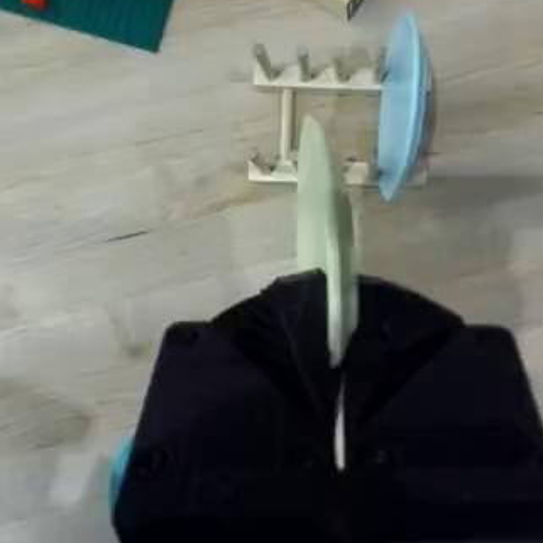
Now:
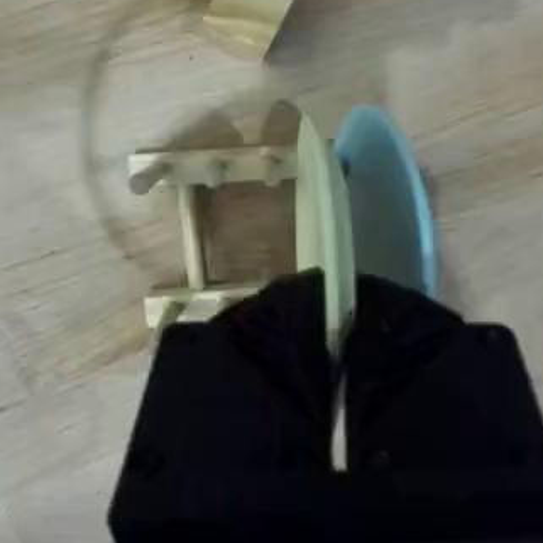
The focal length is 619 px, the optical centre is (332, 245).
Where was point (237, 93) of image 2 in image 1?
[330, 40]
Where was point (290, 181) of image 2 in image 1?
[357, 98]
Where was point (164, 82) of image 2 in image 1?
[285, 29]
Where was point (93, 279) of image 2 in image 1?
[219, 151]
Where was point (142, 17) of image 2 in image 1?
out of view
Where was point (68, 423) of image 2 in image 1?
[184, 250]
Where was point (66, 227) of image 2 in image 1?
[209, 115]
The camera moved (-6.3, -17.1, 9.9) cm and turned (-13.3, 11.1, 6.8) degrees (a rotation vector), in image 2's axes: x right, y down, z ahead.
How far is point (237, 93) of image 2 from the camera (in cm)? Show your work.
In image 1: (330, 40)
Lens distortion: small
Without the rotation = (330, 40) rotated by (13.3, -11.1, -6.8) degrees = (163, -134)
Disparity in y = -134 - 93 = -227 px
Pixels from centre = -134 - 245 = -379 px
Depth = (focal length · move down - pixels from centre · move ahead) / disparity = (619 · (-17.1) - (-379) · 9.9) / (-227) = (-10584.9 - (-3752.1)) / (-227) = -6832.8 / (-227) = 30.1 cm
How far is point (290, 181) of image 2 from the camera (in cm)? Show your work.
In image 1: (357, 98)
Lens distortion: small
Without the rotation = (357, 98) rotated by (13.3, -11.1, -6.8) degrees = (204, -64)
Disparity in y = -64 - 181 = -245 px
Pixels from centre = -64 - 245 = -309 px
Depth = (focal length · move down - pixels from centre · move ahead) / disparity = (619 · (-17.1) - (-309) · 9.9) / (-245) = (-10584.9 - (-3059.1)) / (-245) = -7525.8 / (-245) = 30.7 cm
